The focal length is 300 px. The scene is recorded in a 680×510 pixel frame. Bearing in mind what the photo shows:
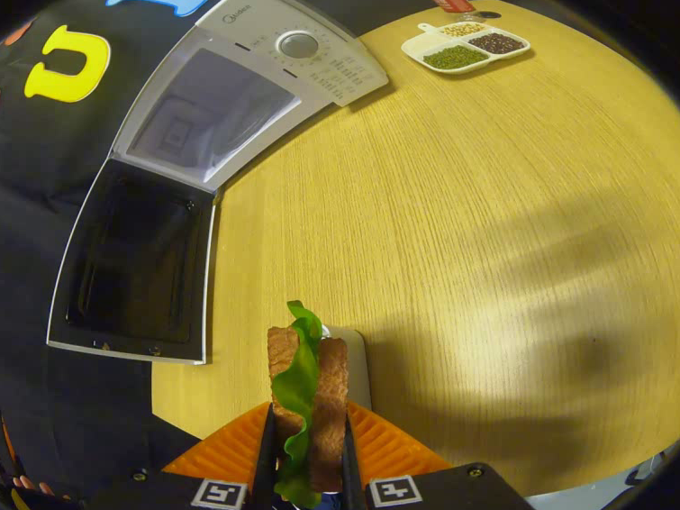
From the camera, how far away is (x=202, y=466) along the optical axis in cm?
6.4

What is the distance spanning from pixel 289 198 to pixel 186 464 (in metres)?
0.351

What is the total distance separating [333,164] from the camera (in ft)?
1.111

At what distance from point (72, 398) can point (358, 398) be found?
1175 mm

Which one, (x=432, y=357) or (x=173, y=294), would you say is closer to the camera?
(x=432, y=357)

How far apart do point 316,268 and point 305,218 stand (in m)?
0.076

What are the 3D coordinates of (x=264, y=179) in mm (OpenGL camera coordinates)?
(-115, 137, -431)

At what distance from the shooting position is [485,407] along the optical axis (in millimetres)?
158

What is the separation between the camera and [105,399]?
2.329 ft

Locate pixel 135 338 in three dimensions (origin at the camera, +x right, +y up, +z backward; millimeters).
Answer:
(-259, -115, -285)

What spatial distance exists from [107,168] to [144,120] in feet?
0.380

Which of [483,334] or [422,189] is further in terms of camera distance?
[422,189]

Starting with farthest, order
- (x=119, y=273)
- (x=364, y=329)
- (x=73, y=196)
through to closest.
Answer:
(x=73, y=196) → (x=119, y=273) → (x=364, y=329)

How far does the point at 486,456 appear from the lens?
0.139 metres

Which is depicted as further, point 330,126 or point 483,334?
point 330,126

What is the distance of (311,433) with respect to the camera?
10.2 centimetres

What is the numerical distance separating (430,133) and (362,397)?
284 millimetres

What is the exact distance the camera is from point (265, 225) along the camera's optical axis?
38.6 centimetres

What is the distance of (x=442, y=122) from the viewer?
0.256 metres

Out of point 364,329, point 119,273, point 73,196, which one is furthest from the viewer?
point 73,196

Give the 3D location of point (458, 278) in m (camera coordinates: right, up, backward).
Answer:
(0.091, -0.018, -0.206)

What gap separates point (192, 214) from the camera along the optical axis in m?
0.449

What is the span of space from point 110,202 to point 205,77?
0.822ft
